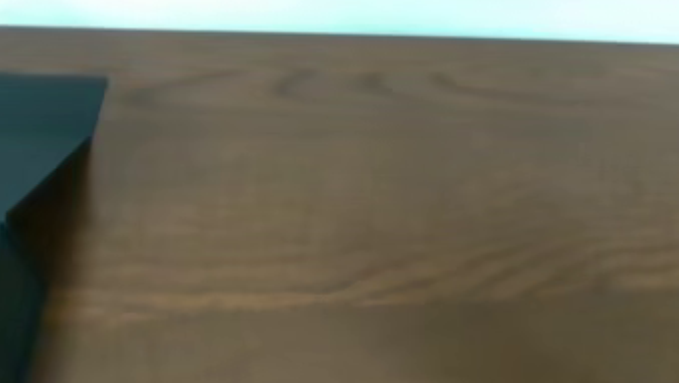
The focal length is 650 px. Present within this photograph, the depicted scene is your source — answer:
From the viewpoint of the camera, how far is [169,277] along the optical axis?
538 mm

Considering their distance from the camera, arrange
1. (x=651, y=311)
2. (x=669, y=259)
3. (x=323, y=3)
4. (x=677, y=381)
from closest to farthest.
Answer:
(x=677, y=381) → (x=651, y=311) → (x=669, y=259) → (x=323, y=3)

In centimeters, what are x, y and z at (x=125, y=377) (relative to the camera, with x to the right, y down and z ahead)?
(-15.0, 13.4, 48.3)

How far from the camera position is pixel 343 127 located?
653 millimetres

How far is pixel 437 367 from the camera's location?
0.49 meters

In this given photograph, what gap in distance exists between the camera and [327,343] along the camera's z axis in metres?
0.50

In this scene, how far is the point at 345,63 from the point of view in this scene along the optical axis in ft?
2.35

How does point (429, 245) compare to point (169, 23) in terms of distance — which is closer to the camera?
point (429, 245)

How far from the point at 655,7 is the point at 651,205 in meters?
0.28

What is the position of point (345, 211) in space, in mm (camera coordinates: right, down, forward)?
(7, 18, 585)

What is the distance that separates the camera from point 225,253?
0.55 m

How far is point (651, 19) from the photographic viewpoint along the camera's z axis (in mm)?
743

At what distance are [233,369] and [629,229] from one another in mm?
374

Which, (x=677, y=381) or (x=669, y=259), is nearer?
(x=677, y=381)

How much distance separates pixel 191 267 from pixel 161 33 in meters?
0.30

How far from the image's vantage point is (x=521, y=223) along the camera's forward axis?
579 millimetres

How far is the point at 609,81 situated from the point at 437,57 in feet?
0.65

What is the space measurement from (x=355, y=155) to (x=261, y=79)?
138 millimetres

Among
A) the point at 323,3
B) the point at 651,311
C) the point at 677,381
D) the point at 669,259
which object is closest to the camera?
the point at 677,381

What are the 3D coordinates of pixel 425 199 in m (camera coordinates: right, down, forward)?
(0.080, 0.008, 0.596)

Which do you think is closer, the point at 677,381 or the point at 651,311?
the point at 677,381

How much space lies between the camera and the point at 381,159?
627 millimetres

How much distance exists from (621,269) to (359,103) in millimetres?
306
